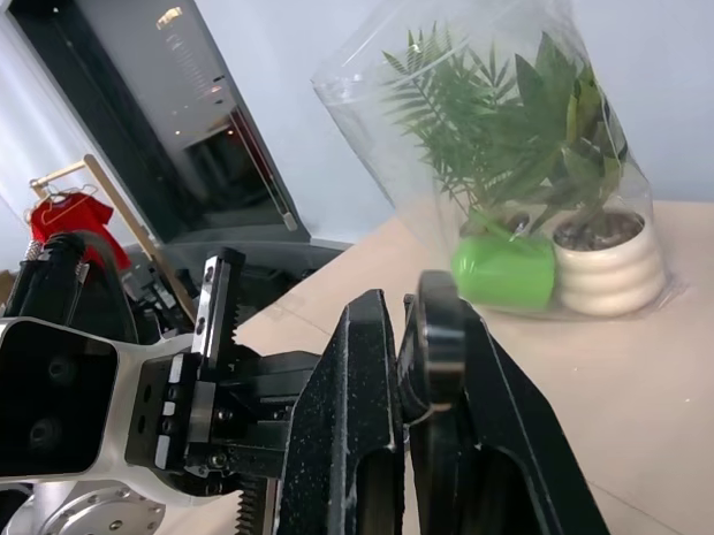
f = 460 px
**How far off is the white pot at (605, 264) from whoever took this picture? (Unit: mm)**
Roughly 376 mm.

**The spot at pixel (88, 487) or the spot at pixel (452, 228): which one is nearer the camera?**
The spot at pixel (88, 487).

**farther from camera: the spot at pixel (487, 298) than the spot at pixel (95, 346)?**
Yes.

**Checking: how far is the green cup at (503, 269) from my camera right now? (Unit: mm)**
Roughly 403 mm.

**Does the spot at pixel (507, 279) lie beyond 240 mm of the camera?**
Yes.

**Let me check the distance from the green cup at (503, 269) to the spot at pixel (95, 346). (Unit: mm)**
Roughly 334 mm.

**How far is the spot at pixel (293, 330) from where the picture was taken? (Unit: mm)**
Roughly 639 mm.

